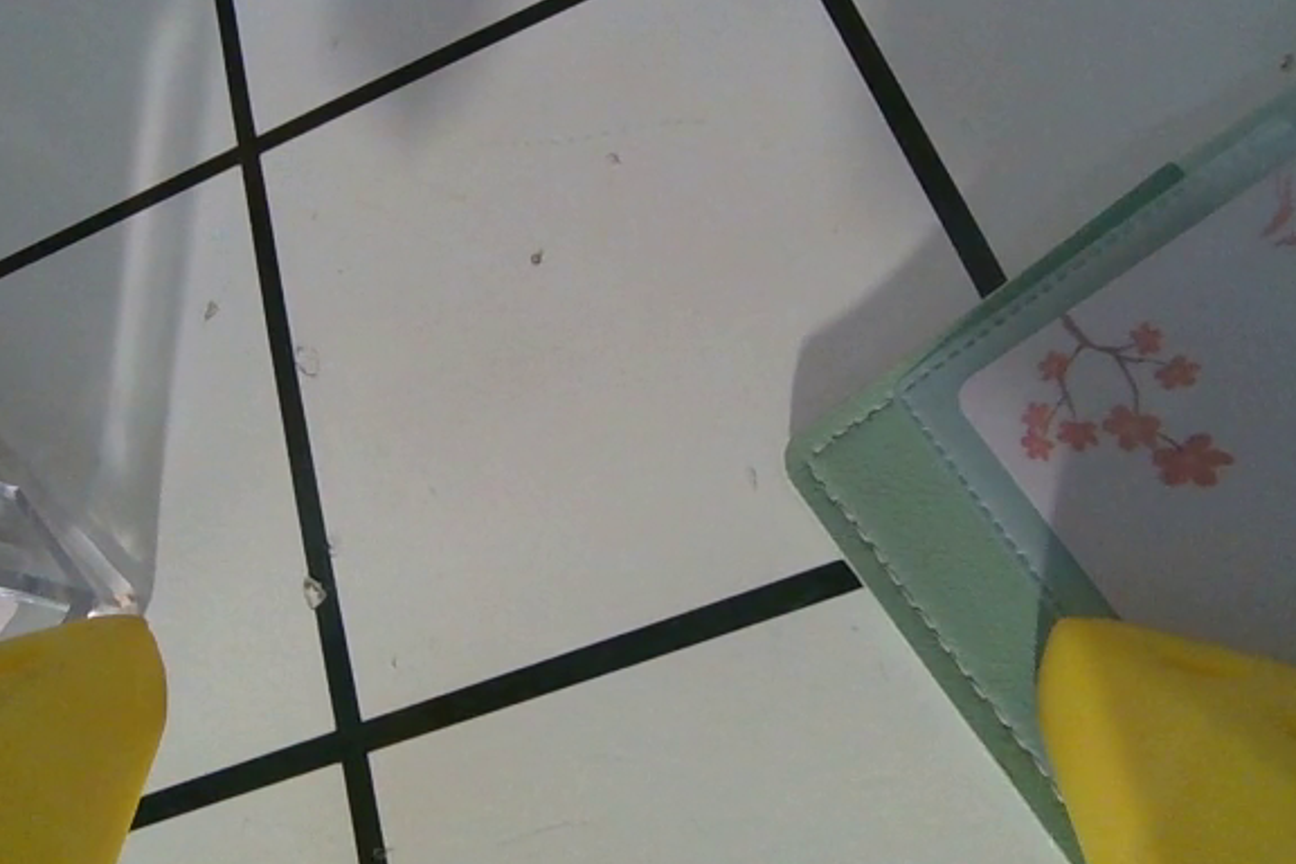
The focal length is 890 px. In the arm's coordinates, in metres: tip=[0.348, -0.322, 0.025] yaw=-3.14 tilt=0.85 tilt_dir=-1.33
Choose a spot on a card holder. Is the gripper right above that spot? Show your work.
Card holder: pixel (928, 505)
Going straight down, the gripper lands at: (637, 665)
Gap right in the image ≈ 0.036 m
Gap up in the image ≈ 0.018 m
Image right, in the arm's axes = (cos(yaw), sin(yaw)) = (cos(-3.14), sin(-3.14)) = (-1.000, -0.002)
Image up, in the arm's axes = (-sin(yaw), cos(yaw)) = (0.002, -1.000)
Move = gap right × image right + gap up × image up = 0.036 × (-1.000, -0.002) + 0.018 × (0.002, -1.000) = (-0.036, -0.018) m
New position = tip + move = (0.348, -0.322) + (-0.036, -0.018) = (0.312, -0.340) m
Distance to move = √((-0.036)² + (-0.018)²) = 0.040 m
Lined up (within 0.02 m)? 0.040 ≥ 0.02, so no
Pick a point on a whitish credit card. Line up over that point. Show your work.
Whitish credit card: pixel (1130, 403)
Going straight down, the gripper lands at: (637, 665)
Gap right in the image ≈ 0.060 m
Gap up in the image ≈ 0.029 m
Image right, in the arm's axes = (cos(yaw), sin(yaw)) = (cos(-3.14), sin(-3.14)) = (-1.000, -0.002)
Image up, in the arm's axes = (-sin(yaw), cos(yaw)) = (0.002, -1.000)
Move = gap right × image right + gap up × image up = 0.060 × (-1.000, -0.002) + 0.029 × (0.002, -1.000) = (-0.060, -0.029) m
New position = tip + move = (0.348, -0.322) + (-0.060, -0.029) = (0.288, -0.351) m
Distance to move = √((-0.060)² + (-0.029)²) = 0.067 m
Lined up before the move (within 0.02 m)? 0.067 ≥ 0.02, so no
